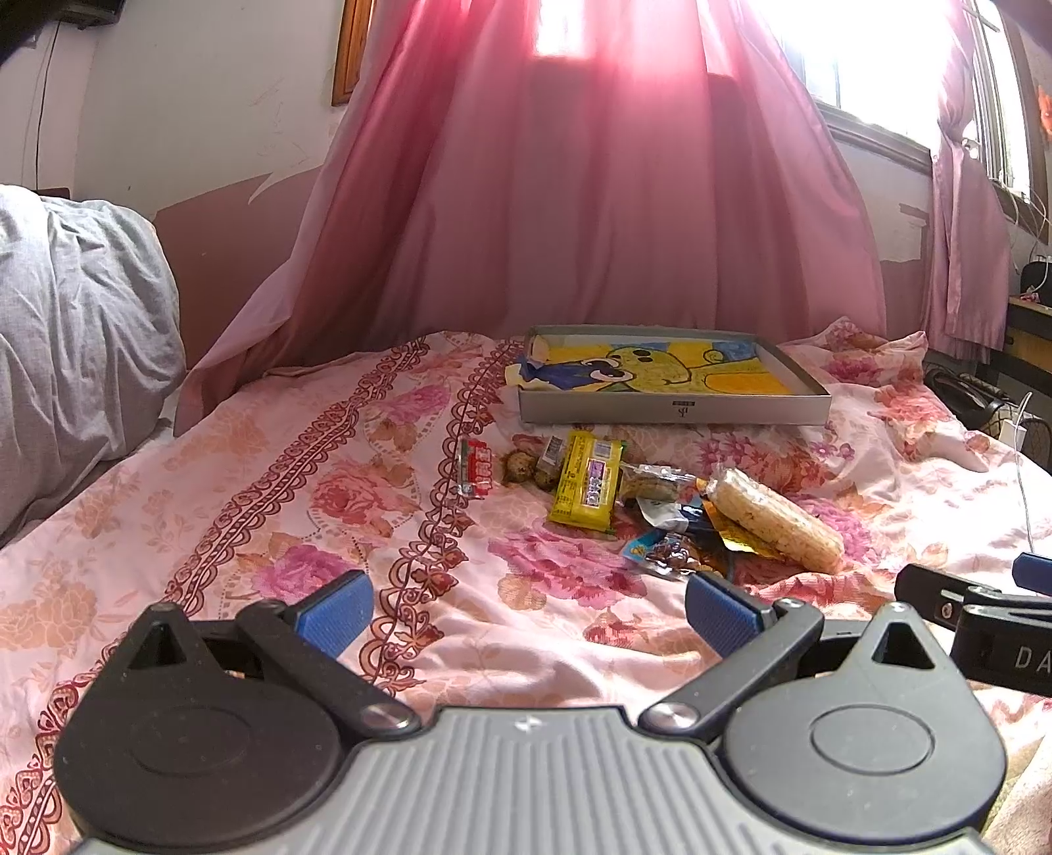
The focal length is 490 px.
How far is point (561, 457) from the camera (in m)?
0.472
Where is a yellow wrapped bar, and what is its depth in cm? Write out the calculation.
Pixel: (586, 483)
Opposite edges: (560, 474), (617, 489)
Apparent size = sqrt((617 - 560)**2 + (489 - 474)**2) = 59 px
Actual size ~ 5.4 cm
Distance from the camera = focal length * actual size / apparent size = 490 * 5.4 / 59 = 44.8 cm
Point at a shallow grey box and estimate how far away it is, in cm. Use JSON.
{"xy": [670, 413], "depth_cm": 49.1}
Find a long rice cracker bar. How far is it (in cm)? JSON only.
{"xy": [774, 515], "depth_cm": 36.0}
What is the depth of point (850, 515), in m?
0.426
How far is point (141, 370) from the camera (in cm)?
47.2
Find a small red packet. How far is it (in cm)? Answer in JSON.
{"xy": [476, 464], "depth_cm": 47.7}
